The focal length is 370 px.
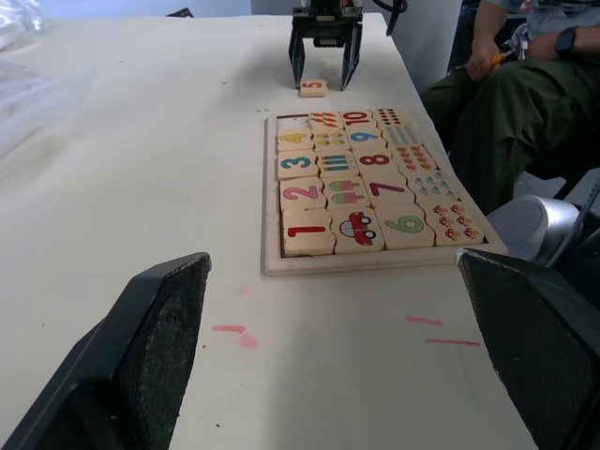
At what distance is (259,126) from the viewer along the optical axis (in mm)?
332

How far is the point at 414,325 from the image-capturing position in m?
0.167

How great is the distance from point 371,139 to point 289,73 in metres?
0.197

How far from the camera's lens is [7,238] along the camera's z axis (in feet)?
0.718

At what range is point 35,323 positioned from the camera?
0.171 metres

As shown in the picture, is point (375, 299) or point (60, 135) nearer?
point (375, 299)

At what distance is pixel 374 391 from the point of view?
0.144m

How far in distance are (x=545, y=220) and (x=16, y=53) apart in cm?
73.5

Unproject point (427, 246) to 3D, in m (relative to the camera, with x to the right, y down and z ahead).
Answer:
(0.069, 0.012, 0.200)

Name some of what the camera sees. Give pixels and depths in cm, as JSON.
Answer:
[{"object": "person", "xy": [525, 94], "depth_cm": 86.9}]

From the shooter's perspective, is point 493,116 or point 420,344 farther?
point 493,116

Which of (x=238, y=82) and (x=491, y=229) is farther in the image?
(x=238, y=82)

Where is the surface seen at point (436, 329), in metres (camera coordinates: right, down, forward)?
(0.061, 0.047, 0.165)

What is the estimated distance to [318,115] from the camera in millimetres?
332

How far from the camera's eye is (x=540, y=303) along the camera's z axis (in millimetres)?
69

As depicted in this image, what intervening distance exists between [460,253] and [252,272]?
0.384 feet

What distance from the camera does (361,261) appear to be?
195 mm
